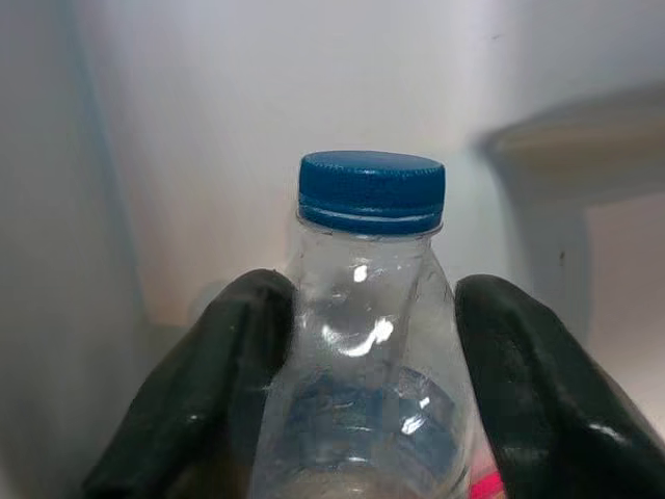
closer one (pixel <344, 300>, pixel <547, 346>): Pixel <547, 346>.
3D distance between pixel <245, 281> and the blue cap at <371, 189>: 32 millimetres.
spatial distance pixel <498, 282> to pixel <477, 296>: 5 millimetres.
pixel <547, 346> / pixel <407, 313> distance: 38 millimetres.
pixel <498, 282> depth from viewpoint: 86 millimetres.
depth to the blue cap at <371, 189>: 81 millimetres.
